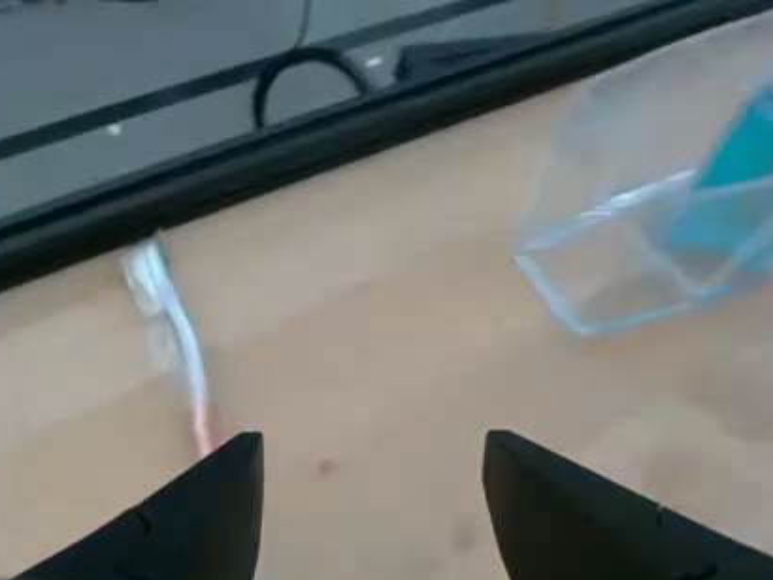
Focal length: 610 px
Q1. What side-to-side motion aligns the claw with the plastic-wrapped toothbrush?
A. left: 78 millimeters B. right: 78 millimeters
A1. A

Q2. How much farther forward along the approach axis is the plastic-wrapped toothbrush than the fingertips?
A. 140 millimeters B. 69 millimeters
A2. A

